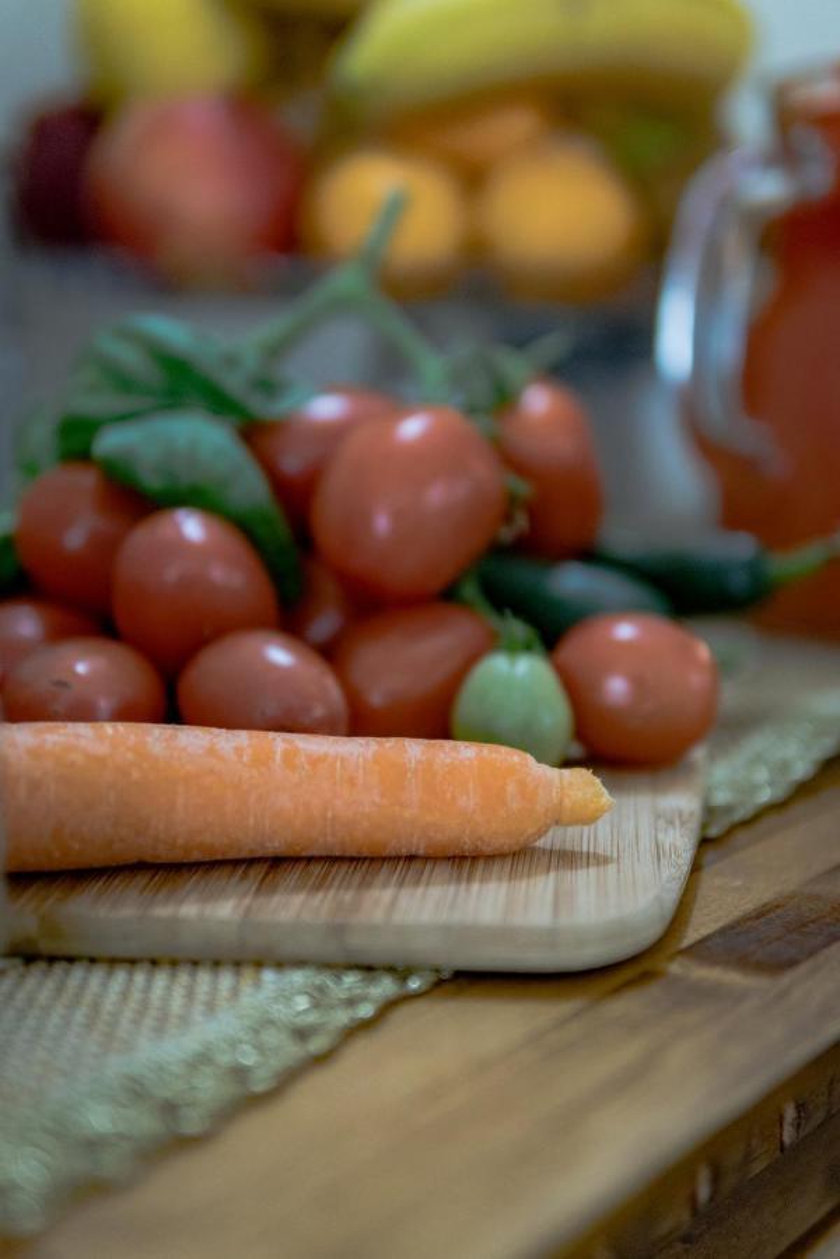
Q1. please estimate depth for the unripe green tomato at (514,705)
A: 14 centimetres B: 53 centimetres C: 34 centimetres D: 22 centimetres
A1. B: 53 centimetres

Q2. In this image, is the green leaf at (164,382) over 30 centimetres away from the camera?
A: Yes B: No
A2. A: Yes

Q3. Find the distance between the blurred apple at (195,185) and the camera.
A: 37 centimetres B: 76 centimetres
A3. B: 76 centimetres

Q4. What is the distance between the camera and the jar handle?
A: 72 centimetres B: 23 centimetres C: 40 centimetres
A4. A: 72 centimetres

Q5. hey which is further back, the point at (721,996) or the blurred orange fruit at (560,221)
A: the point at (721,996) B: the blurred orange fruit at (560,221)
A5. B: the blurred orange fruit at (560,221)

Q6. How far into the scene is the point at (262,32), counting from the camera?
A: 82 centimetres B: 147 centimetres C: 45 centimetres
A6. A: 82 centimetres

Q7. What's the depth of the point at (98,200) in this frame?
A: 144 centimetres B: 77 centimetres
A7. B: 77 centimetres

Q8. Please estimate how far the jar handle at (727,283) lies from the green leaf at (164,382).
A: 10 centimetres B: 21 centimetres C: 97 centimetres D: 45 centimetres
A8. B: 21 centimetres

